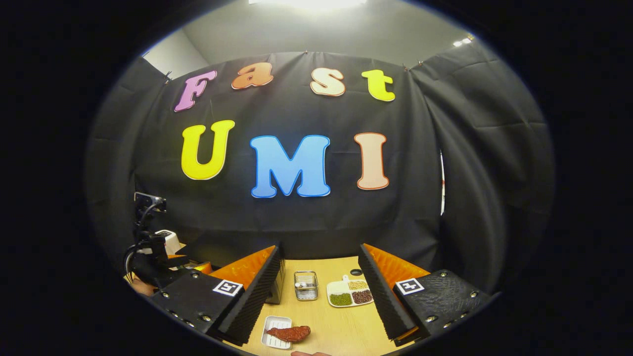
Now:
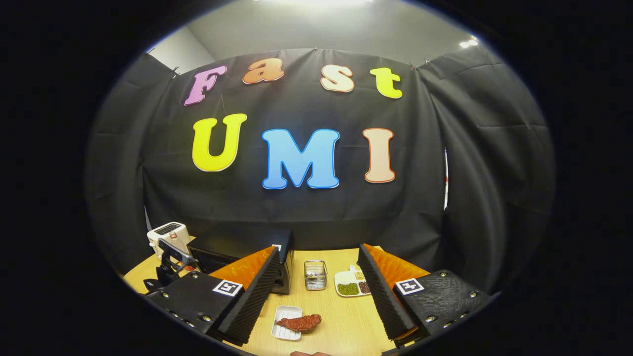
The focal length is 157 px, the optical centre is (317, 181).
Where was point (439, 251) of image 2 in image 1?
[437, 257]
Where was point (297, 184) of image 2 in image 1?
[287, 193]
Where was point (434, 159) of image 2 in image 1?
[429, 163]
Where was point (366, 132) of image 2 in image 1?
[357, 137]
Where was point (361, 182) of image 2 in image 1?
[353, 190]
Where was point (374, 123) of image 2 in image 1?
[366, 128]
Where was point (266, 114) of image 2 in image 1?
[254, 121]
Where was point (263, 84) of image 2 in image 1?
[252, 89]
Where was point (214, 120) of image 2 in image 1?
[203, 127]
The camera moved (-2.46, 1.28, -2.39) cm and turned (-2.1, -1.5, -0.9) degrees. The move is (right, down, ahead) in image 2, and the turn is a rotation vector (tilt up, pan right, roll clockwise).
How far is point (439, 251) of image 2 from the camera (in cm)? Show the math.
In image 1: (437, 257)
Lens distortion: too large to triangulate
Estimated depth ≈ 56.9 cm
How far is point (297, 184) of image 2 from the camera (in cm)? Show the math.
In image 1: (287, 193)
Lens distortion: small
Without the rotation = (287, 193) rotated by (2.1, 1.5, 0.9) degrees = (291, 187)
Disparity in x = 291 - 297 = -6 px, too small to triangulate
Estimated depth ≈ 65.5 cm
